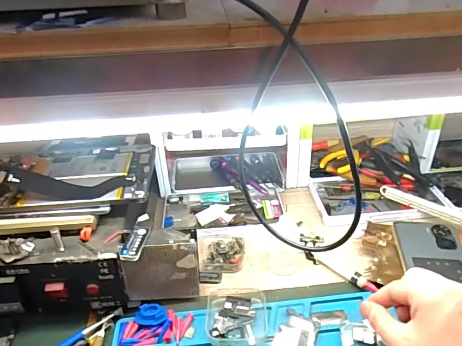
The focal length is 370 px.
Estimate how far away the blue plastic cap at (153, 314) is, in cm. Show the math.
Edge pixels: (134, 316), (167, 316)
True size ≈ 3.6 cm
Apparent size = 167 − 134 = 33 px
Distance = focal length × true size ÷ apparent size = 370 × 3.6 ÷ 33 = 40.4 cm
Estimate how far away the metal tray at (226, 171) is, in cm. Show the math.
Edge pixels: (170, 172), (281, 169)
True size ≈ 19.1 cm
Apparent size = √((281 − 170)² + (172 − 169)²) = 111 px
Distance = focal length × true size ÷ apparent size = 370 × 19.1 ÷ 111 = 63.7 cm
